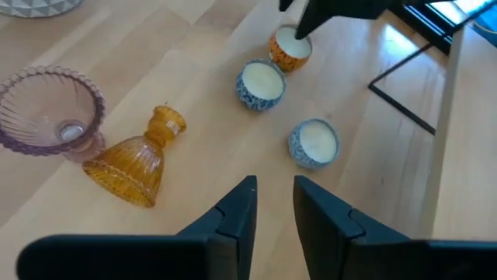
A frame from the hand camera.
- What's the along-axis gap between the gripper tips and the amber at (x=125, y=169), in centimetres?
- 9.1 centimeters
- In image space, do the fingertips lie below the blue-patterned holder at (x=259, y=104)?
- Yes
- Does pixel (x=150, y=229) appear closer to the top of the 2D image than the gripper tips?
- No
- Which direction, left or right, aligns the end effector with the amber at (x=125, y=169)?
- Left
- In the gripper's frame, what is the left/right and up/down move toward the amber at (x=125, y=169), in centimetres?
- Left 11.5 centimeters / down 3.7 centimeters
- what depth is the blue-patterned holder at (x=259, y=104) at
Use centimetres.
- 30.9 centimeters
